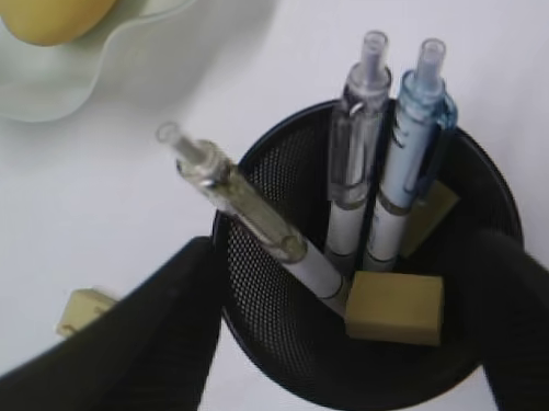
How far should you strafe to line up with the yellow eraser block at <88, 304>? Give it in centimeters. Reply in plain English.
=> Looks like 11.6cm left.
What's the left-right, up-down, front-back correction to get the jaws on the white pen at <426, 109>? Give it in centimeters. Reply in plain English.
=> Go 2.0cm right, 3.1cm up and 2.5cm forward.
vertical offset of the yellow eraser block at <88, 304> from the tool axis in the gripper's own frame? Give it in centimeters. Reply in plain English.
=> Estimate: 8.7cm down.
